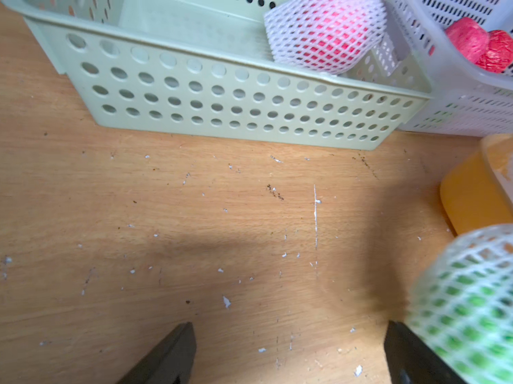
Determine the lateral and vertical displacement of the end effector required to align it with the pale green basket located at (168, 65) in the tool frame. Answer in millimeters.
73 mm to the left, then 97 mm up.
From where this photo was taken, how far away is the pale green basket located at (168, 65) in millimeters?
Around 142 mm.
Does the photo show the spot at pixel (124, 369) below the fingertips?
Yes.
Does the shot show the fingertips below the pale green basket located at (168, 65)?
Yes.
